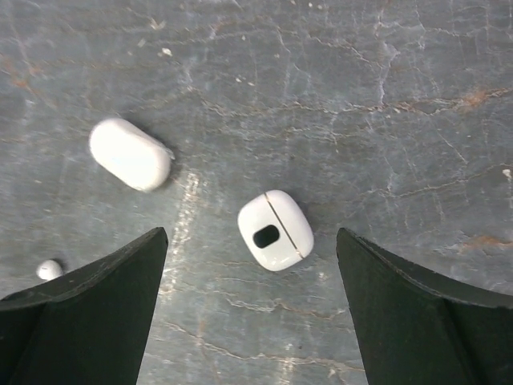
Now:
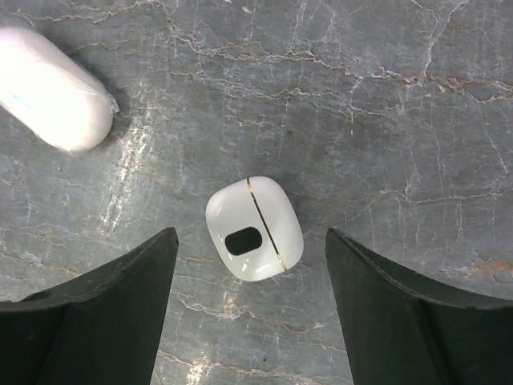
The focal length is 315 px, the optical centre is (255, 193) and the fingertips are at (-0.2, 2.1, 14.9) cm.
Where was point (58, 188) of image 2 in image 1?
[135, 221]
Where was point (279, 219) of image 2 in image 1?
[291, 217]
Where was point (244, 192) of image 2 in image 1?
[262, 201]
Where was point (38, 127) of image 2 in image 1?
[124, 176]
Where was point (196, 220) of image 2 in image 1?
[233, 232]
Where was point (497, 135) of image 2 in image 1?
[449, 136]
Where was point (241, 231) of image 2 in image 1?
[263, 229]
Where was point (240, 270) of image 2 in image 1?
[266, 261]
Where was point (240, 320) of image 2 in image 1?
[275, 312]
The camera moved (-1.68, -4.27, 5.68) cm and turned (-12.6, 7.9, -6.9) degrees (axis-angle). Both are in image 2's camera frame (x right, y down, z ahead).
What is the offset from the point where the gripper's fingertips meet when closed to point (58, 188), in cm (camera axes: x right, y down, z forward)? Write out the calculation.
Same point in image 1: (135, 221)
Lens distortion: small
Corrected for the turn = (135, 221) rotated by (12.6, -7.9, 6.9) degrees = (82, 132)
Disparity in y = 132 - 188 = -56 px
Pixels from centre = 132 - 193 = -61 px
Depth = (focal length × move down - pixels from centre × move ahead) / disparity = (315 × (-4.27) - (-61) × 5.68) / (-56) = (-1345.05 - (-346.48)) / (-56) = -998.57 / (-56) = 17.8 cm
Right of the camera = (x - centre x) × depth / focal length = (58 - 255) × 17.8 / 315 = -11.1 cm
Down from the camera = (y - centre y) × depth / focal length = (188 - 193) × 17.8 / 315 = -0.3 cm
From the fingertips = (right, down, depth) - fingertips = (-11.1, -0.3, 17.8) - (-0.2, 2.1, 14.9) = (-10.9, -2.4, 2.9) cm
Between the fingers? no
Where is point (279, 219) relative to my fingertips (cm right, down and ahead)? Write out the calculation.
Same point in image 1: (291, 217)
Lens distortion: small
Corrected for the turn = (291, 217) rotated by (12.6, -7.9, 6.9) degrees = (248, 149)
Disparity in y = 149 - 219 = -70 px
Pixels from centre = 149 - 193 = -44 px
Depth = (focal length × move down - pixels from centre × move ahead) / disparity = (315 × (-4.27) - (-44) × 5.68) / (-70) = (-1345.05 - (-249.92)) / (-70) = -1095.13 / (-70) = 15.6 cm
Right of the camera = (x - centre x) × depth / focal length = (279 - 255) × 15.6 / 315 = 1.2 cm
Down from the camera = (y - centre y) × depth / focal length = (219 - 193) × 15.6 / 315 = 1.3 cm
From the fingertips = (right, down, depth) - fingertips = (1.2, 1.3, 15.6) - (-0.2, 2.1, 14.9) = (1.4, -0.8, 0.7) cm
Between the fingers? maybe
